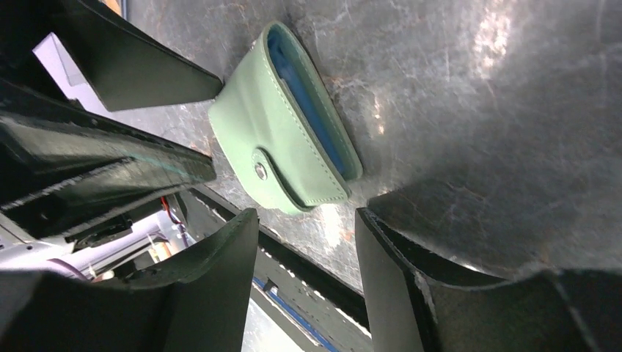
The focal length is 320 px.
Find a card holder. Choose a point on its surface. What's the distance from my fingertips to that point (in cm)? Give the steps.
Where the fingertips would meet: pixel (306, 213), depth ~ 14.9 cm
Card holder: pixel (292, 180), depth ~ 15.9 cm
Forward = object depth - fingertip depth = 15.9 - 14.9 = 1.0 cm
Right of the fingertips ~ -0.7 cm
Down from the fingertips ~ -1.6 cm
Distance = sqrt(forward**2 + right**2 + down**2) = sqrt(1.0**2 + (-0.7)**2 + (-1.6)**2) = 2.0 cm
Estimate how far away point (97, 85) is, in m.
0.189
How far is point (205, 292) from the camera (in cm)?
7.3
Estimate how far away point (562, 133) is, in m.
0.077
